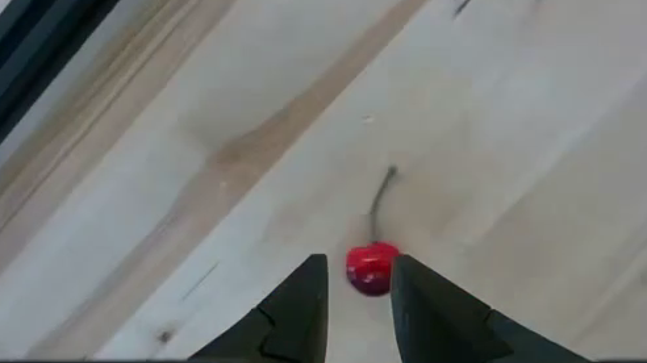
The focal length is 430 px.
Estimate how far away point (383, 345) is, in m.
0.214
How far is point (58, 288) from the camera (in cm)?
21.8
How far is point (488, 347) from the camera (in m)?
0.062
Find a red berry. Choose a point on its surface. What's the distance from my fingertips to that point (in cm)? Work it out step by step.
Where the fingertips would meet: pixel (367, 276), depth ≈ 11.0 cm
Red berry: pixel (370, 258), depth ≈ 18.2 cm
Forward = object depth − fingertip depth = 18.2 − 11.0 = 7.2 cm
Right of the fingertips ≈ 0.8 cm
Down from the fingertips ≈ 0.5 cm
Straight-line distance = √(forward² + right² + down²) = √(7.2² + 0.8² + 0.5²) = 7.3 cm
